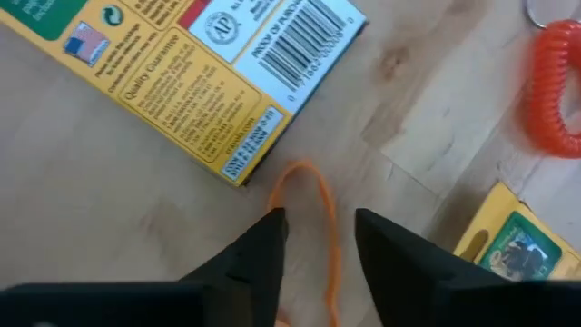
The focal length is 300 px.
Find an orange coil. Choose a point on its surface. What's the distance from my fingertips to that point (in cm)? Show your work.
Where the fingertips would meet: at (320, 218), depth ≈ 11.0 cm
Orange coil: at (557, 44), depth ≈ 11.4 cm
Ahead = object depth − fingertip depth = 11.4 − 11.0 = 0.4 cm
Right of the fingertips ≈ 9.3 cm
Down from the fingertips ≈ -6.7 cm
Straight-line distance = √(ahead² + right² + down²) = √(0.4² + 9.3² + (-6.7)²) = 11.5 cm
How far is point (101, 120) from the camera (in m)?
0.095
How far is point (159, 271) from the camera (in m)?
0.104
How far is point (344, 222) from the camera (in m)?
0.113
